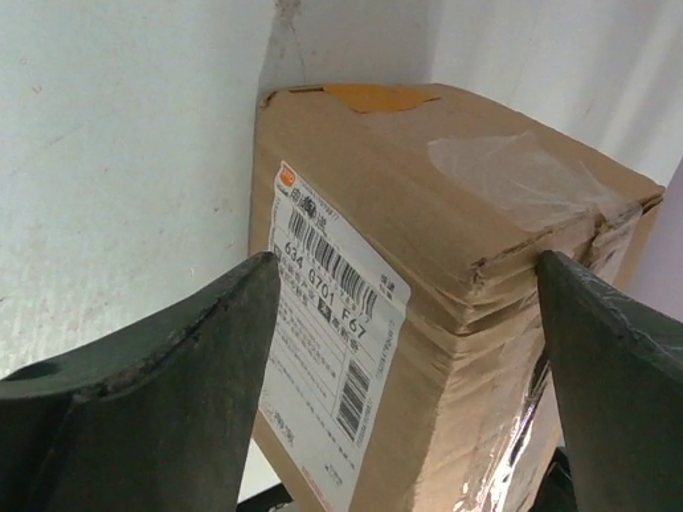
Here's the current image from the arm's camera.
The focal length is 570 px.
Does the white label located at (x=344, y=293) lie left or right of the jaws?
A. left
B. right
A
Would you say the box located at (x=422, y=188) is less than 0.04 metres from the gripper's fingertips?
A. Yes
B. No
A
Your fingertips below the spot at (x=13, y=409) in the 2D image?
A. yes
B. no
B
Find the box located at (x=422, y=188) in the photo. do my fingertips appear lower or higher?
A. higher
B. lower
B
